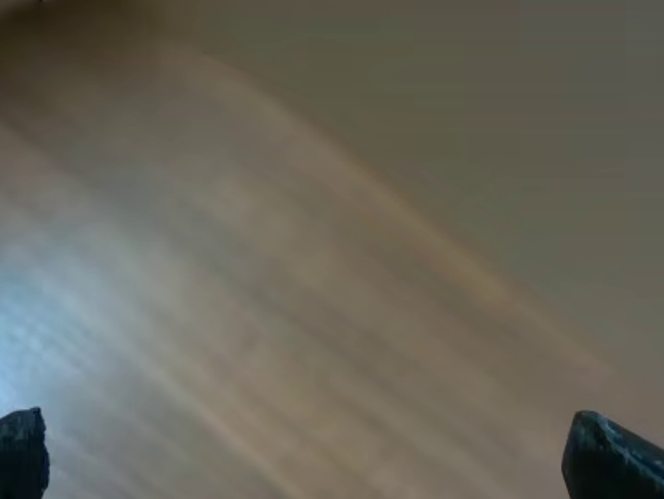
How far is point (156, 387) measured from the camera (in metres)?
0.476

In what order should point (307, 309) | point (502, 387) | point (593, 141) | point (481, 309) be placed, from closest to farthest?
point (593, 141) < point (307, 309) < point (502, 387) < point (481, 309)

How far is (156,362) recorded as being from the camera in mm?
487

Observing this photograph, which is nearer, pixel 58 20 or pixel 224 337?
pixel 224 337

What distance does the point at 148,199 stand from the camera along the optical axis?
1.881ft

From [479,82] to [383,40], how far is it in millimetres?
109

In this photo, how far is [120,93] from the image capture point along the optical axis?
0.633 meters

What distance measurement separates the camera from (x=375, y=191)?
69.9cm

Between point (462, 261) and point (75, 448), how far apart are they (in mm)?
488

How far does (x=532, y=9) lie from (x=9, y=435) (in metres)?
0.501

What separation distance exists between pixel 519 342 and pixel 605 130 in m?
0.288

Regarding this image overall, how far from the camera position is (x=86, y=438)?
0.433 m

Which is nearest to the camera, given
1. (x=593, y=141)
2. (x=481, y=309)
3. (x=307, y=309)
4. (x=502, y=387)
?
(x=593, y=141)

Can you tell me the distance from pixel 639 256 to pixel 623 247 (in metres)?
0.017

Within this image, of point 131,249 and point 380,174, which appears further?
point 380,174

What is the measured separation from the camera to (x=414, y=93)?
1.911 ft

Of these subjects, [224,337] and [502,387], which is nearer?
[224,337]

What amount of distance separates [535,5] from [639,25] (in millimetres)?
82

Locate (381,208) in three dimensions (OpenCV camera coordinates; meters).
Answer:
(0.063, -0.054, 0.700)

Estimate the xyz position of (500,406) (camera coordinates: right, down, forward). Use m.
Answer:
(0.191, 0.178, 0.616)

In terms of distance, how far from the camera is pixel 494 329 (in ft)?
2.211

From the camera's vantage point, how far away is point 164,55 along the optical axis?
69.5 centimetres

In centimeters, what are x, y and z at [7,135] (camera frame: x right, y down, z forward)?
(-34.1, -12.0, 54.6)
